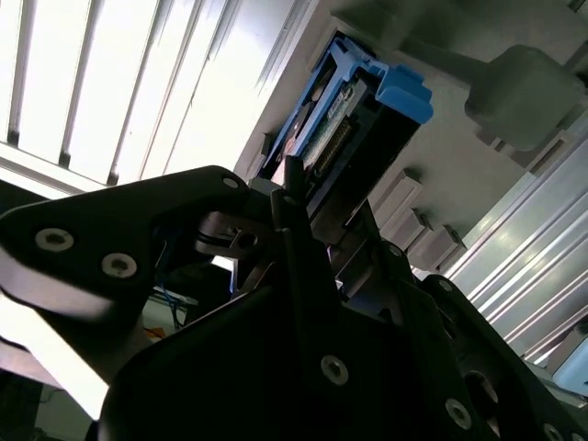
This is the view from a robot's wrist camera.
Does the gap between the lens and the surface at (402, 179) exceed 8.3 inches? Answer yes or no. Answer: yes
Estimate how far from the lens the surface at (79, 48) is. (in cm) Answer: Roughly 25.0 centimeters from the viewpoint.
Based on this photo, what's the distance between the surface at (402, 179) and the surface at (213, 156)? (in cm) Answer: I get 15.1 centimeters.
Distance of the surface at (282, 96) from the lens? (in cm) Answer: Somewhere near 26.0 centimeters.
